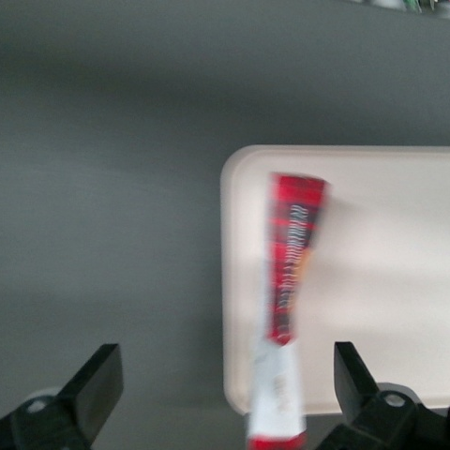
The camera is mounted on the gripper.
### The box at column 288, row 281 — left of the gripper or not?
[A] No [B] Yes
A

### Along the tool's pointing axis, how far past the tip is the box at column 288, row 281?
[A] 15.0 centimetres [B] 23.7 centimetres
A

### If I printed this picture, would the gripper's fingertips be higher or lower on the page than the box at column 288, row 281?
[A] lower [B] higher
A

